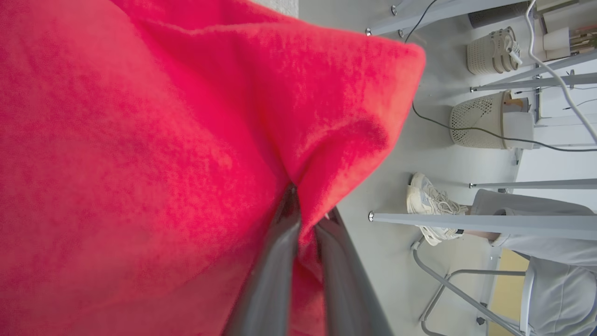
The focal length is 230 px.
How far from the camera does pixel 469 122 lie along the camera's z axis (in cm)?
125.9

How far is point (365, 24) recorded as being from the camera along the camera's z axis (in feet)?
2.905
